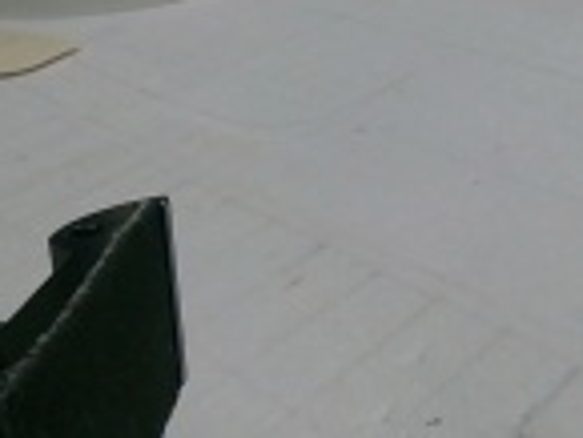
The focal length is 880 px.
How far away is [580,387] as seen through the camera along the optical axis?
0.17 metres

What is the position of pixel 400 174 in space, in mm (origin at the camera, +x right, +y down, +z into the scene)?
(33, -13, 257)

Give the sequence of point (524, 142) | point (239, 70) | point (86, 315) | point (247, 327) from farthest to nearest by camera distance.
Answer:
point (239, 70), point (524, 142), point (247, 327), point (86, 315)

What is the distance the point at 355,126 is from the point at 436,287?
3.63 inches

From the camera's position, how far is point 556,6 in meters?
0.37

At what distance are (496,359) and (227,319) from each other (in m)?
0.06

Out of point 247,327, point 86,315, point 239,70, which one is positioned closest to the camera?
point 86,315

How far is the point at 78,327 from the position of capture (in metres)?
0.08

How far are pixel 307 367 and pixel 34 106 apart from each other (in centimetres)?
18.0

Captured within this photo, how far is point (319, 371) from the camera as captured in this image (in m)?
0.19

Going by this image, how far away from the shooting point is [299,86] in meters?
0.32

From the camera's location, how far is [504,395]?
0.17 m

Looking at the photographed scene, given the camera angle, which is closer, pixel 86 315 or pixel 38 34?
pixel 86 315

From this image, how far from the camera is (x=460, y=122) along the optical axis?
0.928 ft

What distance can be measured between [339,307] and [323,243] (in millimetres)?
29

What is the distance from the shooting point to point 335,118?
0.962 ft

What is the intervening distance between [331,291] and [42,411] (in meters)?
0.14

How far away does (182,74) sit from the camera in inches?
13.36

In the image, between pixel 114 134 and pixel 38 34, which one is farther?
pixel 38 34

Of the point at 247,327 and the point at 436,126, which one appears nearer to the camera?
the point at 247,327

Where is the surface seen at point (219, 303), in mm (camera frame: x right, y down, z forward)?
(-16, 20, 210)

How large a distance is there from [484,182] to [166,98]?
127 mm

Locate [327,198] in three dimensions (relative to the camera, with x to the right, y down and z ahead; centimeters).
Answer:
(1.1, -0.6, 24.8)
